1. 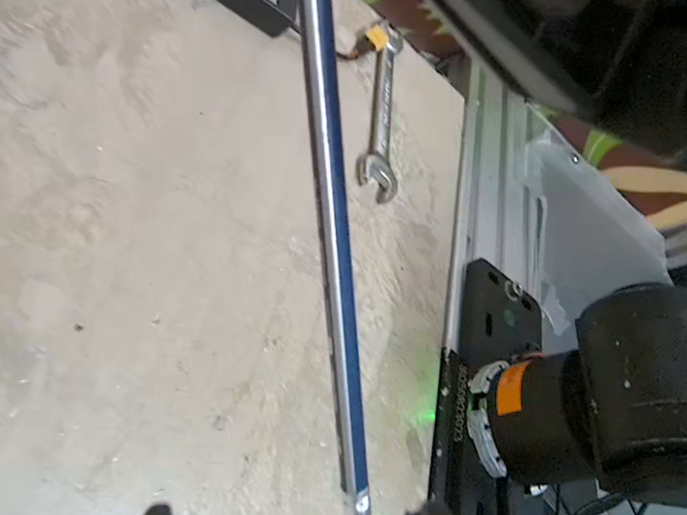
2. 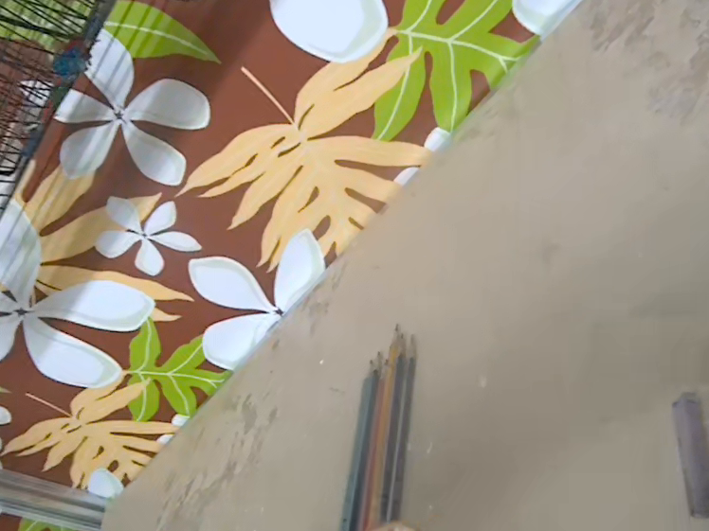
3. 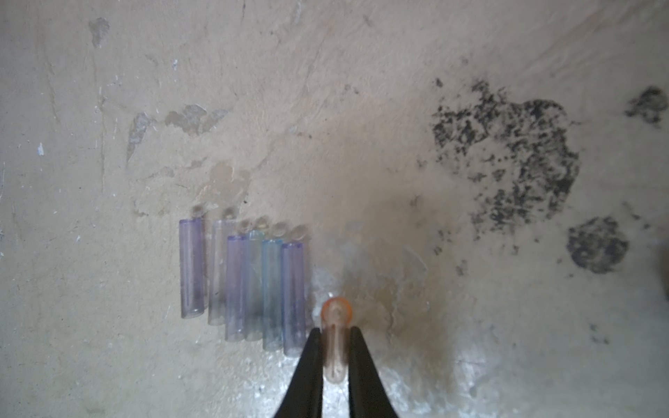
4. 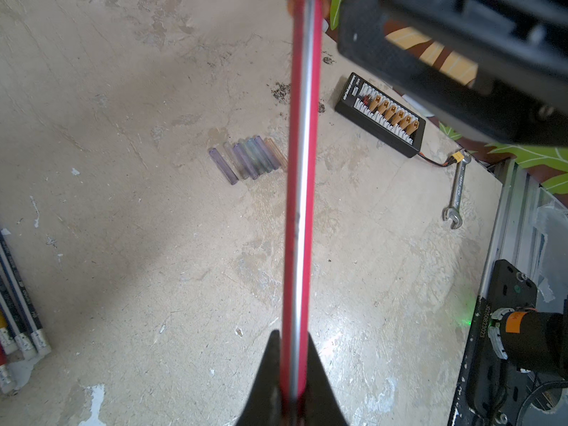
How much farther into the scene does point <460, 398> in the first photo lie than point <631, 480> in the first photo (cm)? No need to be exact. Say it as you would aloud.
Eight centimetres

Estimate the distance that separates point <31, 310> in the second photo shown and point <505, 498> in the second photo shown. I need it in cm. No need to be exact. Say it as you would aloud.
Fifty-seven centimetres

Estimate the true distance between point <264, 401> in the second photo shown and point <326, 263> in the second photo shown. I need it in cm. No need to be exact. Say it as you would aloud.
Fifteen centimetres

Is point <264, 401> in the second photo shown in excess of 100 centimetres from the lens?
No

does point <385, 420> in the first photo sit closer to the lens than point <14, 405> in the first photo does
No

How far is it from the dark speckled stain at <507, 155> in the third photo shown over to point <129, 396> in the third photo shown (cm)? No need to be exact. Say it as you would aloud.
Twenty-three centimetres

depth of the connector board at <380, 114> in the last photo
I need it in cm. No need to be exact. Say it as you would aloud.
Thirty-six centimetres

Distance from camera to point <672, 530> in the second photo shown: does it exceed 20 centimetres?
Yes

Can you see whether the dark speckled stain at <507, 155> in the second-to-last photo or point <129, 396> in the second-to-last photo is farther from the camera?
Point <129, 396> in the second-to-last photo

